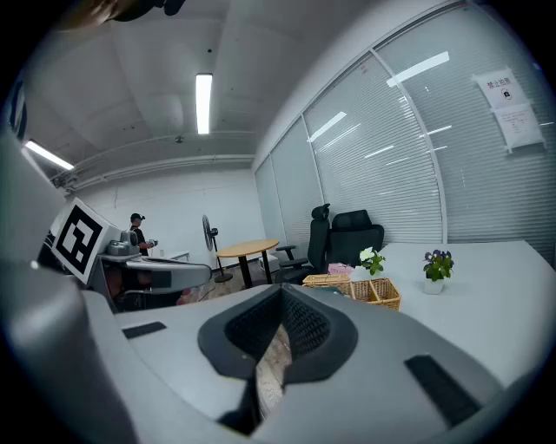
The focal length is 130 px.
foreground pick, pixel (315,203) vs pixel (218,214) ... pixel (315,203)
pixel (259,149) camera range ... 2.73 m
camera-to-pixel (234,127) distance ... 2.69 m
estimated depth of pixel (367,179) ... 0.96 m
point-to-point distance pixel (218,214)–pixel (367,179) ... 3.00 m
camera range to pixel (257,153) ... 2.86 m
